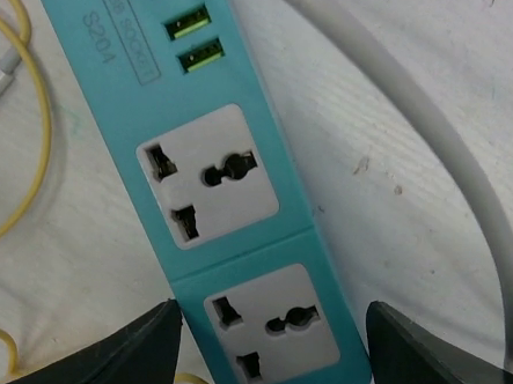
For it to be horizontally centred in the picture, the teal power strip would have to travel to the right.
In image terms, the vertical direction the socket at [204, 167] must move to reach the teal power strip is up.
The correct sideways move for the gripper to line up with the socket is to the left.
